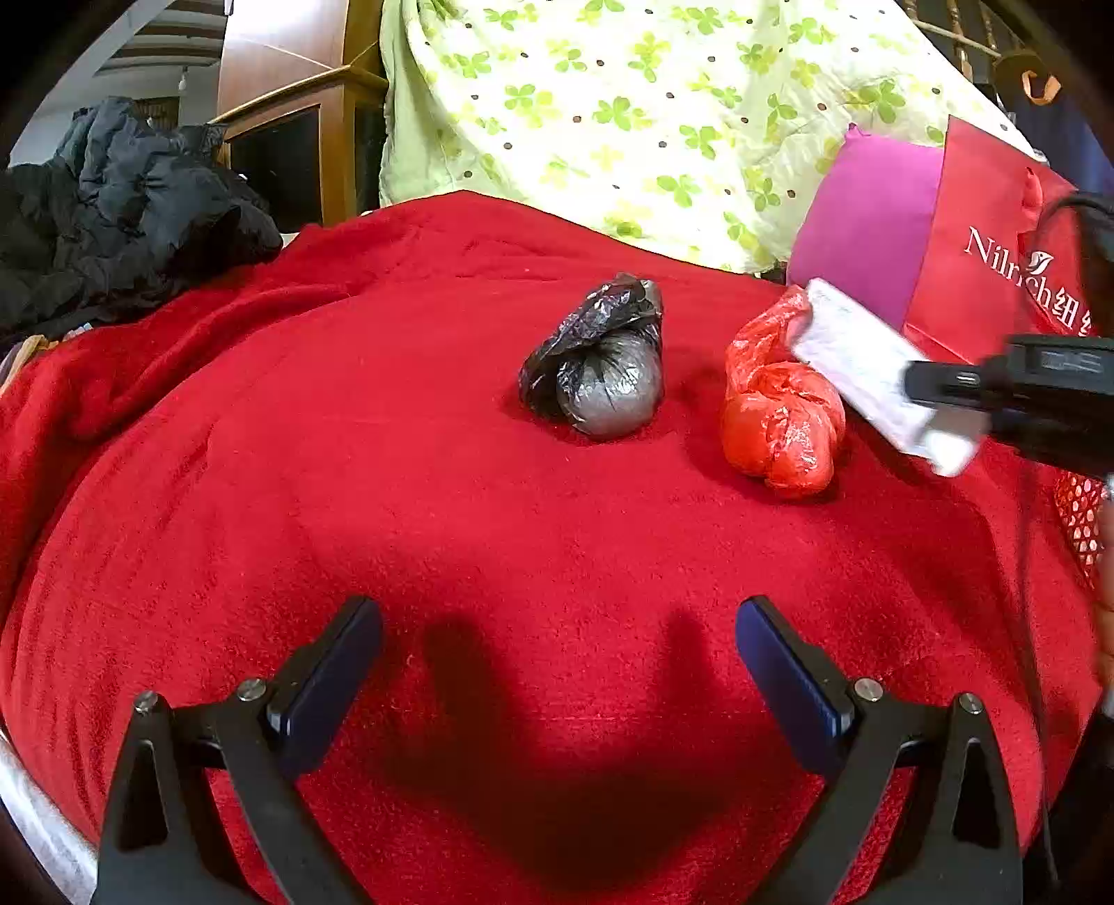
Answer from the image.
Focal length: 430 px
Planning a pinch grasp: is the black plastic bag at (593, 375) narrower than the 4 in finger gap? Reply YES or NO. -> YES.
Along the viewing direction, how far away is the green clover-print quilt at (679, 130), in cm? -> 69 cm.
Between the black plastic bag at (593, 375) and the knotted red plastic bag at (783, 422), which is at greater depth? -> The black plastic bag.
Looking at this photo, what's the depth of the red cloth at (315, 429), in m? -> 0.20 m.
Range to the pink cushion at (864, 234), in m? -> 0.42 m.
